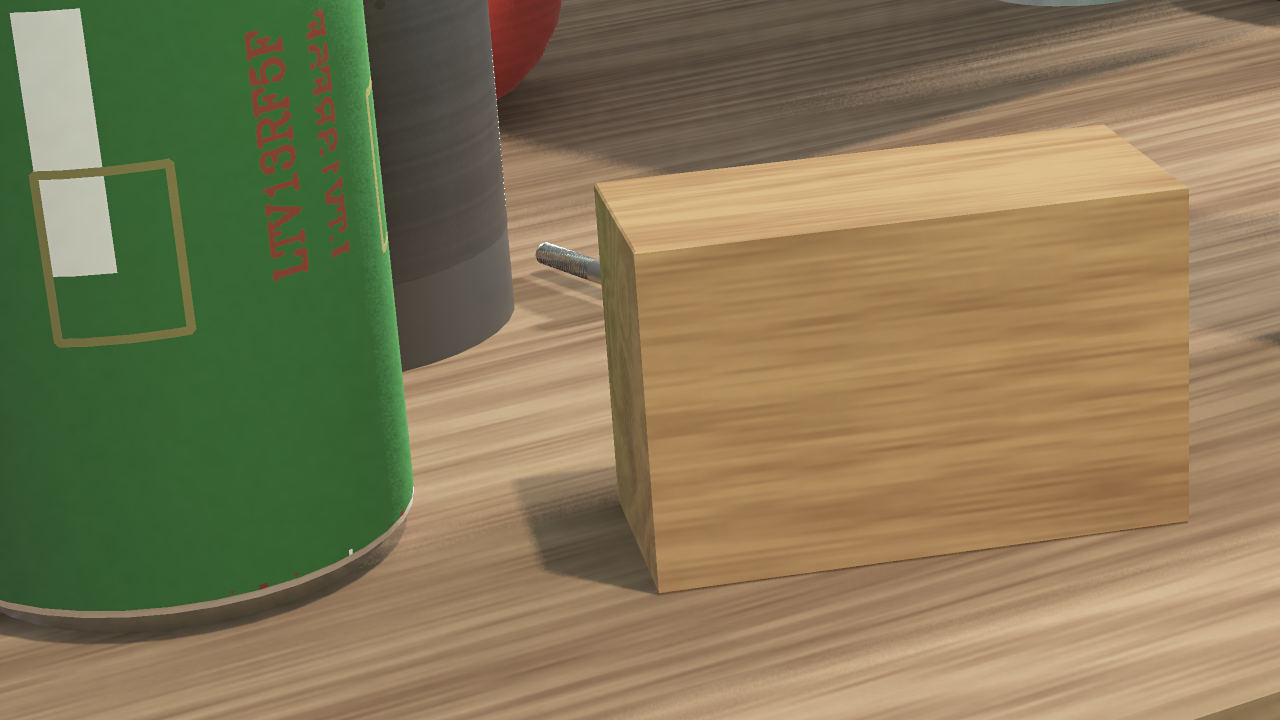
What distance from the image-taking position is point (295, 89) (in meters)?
0.339

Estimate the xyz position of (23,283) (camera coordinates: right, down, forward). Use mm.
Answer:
(-76, -9, 335)

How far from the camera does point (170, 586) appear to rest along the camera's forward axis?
348 mm

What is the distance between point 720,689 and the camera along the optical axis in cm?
32.8

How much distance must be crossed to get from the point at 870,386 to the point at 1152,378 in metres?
0.038

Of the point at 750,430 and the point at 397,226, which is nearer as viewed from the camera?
the point at 750,430

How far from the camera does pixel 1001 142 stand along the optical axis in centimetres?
37.3

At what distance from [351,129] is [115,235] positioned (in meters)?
0.036

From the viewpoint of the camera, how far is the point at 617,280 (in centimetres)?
35.7

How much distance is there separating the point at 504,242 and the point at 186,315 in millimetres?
127

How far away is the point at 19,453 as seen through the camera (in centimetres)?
34.4

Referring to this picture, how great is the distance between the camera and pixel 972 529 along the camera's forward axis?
1.177ft

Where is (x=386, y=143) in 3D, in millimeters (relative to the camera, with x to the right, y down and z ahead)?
(-40, -34, 429)

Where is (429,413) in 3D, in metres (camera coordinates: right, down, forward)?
(-0.033, 0.008, 0.423)

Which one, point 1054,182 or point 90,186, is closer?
point 90,186

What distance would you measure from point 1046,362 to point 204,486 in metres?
0.109

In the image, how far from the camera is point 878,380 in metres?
0.349

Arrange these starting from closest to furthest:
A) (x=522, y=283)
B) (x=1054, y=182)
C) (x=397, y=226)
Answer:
(x=1054, y=182), (x=397, y=226), (x=522, y=283)

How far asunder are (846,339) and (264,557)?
0.262 feet

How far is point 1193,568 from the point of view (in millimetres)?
351

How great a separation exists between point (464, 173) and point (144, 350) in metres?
0.113

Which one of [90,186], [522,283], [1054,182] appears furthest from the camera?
[522,283]
